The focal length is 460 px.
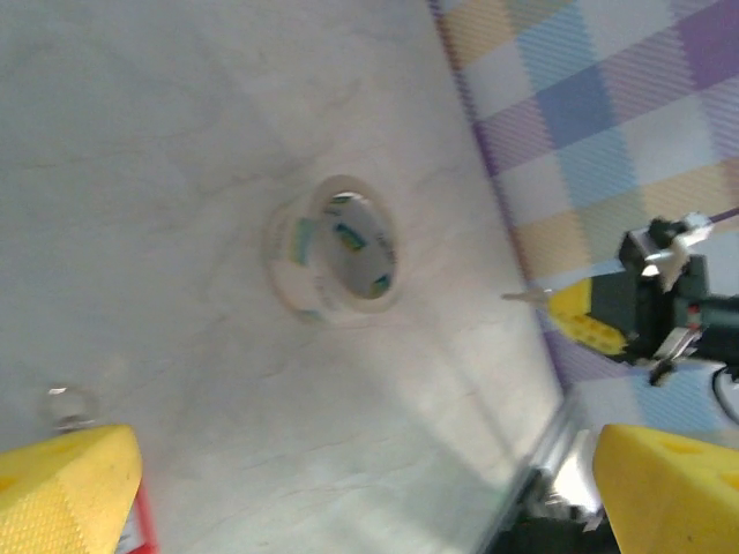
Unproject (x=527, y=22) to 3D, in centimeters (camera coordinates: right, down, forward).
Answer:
(23.4, -36.6, 64.1)

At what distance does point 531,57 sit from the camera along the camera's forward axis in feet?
2.13

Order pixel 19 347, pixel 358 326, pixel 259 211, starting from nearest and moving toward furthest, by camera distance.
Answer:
pixel 19 347 → pixel 259 211 → pixel 358 326

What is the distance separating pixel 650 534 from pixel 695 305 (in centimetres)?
29.9

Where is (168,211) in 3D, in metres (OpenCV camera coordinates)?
(-0.116, -0.040, 0.268)

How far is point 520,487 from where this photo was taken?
504 mm

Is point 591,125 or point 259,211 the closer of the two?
point 259,211

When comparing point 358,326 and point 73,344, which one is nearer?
point 73,344

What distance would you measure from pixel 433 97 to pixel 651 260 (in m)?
0.33

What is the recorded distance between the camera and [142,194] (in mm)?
259

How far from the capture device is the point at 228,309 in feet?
0.93

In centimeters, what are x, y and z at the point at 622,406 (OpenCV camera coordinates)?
(39.4, 19.5, 68.1)

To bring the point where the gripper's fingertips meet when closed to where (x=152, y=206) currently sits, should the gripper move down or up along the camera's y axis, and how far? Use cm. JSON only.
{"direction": "up", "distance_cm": 7.7}

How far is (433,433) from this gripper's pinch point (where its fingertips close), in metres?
0.34

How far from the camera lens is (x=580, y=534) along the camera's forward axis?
411 mm

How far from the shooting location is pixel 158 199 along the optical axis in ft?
0.87

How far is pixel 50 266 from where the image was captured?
216 mm

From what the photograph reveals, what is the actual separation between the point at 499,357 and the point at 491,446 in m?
0.11

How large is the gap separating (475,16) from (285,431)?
66.6 cm

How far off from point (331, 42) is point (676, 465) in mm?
456

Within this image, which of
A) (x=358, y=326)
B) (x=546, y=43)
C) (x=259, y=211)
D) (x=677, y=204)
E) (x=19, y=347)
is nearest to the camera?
(x=19, y=347)

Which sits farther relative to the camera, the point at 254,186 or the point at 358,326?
the point at 358,326

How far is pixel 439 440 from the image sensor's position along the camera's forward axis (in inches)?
16.27

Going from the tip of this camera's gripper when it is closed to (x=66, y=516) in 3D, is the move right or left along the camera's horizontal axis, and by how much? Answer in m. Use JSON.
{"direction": "left", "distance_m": 0.048}

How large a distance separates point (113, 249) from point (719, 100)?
66.5cm

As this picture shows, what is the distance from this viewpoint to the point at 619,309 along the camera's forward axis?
341 mm

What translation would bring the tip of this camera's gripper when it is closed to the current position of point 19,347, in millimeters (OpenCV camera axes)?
(-154, -4, 107)
